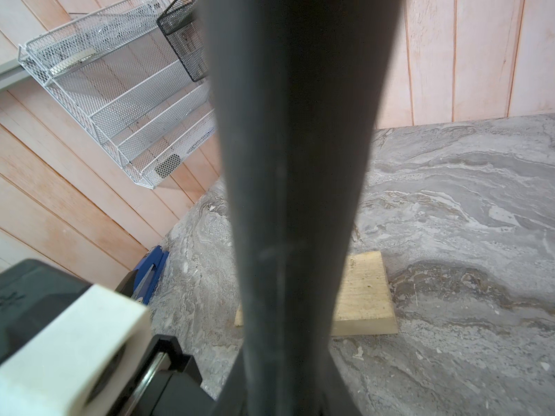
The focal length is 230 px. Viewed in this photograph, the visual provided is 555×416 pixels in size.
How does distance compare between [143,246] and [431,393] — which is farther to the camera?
[143,246]

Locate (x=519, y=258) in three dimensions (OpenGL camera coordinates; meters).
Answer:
(0.274, -0.053, -0.254)

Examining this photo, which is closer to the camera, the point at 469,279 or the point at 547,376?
the point at 547,376

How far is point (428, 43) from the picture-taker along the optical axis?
15.49 inches

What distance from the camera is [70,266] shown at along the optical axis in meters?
0.586

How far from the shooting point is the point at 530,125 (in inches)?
14.18

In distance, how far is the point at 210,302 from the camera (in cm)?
42.7

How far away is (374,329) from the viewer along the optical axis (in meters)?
0.265

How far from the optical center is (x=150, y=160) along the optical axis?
617 mm

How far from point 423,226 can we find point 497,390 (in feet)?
0.599

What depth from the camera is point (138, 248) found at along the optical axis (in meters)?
0.690

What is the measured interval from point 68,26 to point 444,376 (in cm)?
74.8

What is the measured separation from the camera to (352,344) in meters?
0.276

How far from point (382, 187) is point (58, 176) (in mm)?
706

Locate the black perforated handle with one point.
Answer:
(288, 181)

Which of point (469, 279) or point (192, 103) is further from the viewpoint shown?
point (192, 103)

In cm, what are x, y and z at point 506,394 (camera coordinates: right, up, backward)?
(19.8, -15.0, -19.6)

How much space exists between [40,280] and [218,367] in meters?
0.331
